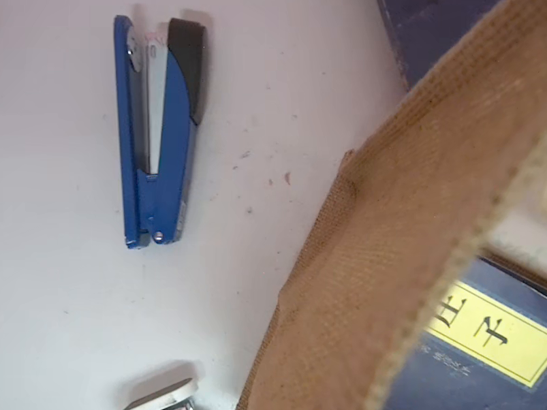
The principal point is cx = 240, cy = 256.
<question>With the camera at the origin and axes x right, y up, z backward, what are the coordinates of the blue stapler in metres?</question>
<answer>(-0.060, 0.118, -0.318)</answer>
